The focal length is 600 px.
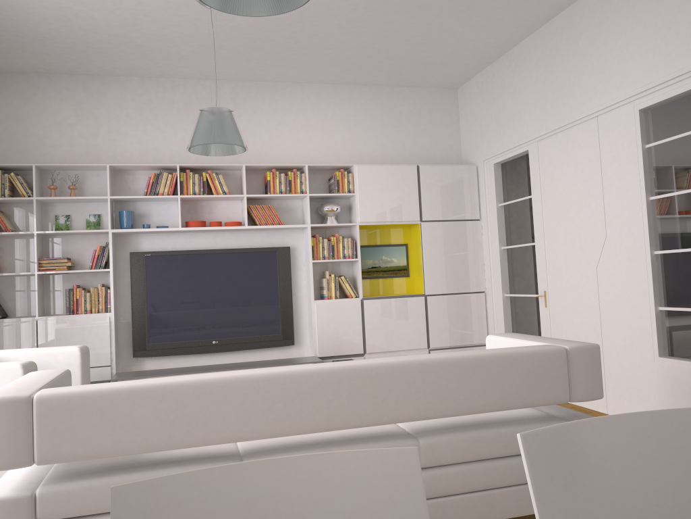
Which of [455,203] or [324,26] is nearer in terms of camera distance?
[324,26]

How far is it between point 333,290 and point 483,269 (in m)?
1.78

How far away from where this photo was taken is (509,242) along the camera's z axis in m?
6.75

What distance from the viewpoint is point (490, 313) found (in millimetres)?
6782

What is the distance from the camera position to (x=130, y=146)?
6.35m

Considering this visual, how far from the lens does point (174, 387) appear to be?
2310 mm

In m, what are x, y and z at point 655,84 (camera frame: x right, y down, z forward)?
(2.21, -1.16, 4.27)

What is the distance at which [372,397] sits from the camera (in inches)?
98.7

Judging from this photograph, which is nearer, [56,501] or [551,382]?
[56,501]

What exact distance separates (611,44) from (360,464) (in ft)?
15.6

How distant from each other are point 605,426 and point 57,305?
5.92 metres

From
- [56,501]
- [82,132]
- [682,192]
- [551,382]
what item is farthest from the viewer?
[82,132]

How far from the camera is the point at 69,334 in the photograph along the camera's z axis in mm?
5721

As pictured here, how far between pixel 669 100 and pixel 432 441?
3.18m

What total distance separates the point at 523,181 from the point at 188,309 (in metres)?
4.02

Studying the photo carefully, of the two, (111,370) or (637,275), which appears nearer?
(637,275)

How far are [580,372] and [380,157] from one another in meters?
4.64

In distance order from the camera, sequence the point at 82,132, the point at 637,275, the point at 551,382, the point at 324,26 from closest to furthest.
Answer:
the point at 551,382 → the point at 637,275 → the point at 324,26 → the point at 82,132

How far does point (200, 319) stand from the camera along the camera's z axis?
6246 mm

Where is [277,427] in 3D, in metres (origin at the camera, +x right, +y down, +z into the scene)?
(-0.27, 0.72, 2.40)

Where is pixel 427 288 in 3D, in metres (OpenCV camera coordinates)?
(0.92, 0.47, 6.69)

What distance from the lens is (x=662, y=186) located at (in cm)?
435

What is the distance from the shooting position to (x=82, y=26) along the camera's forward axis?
5.13m
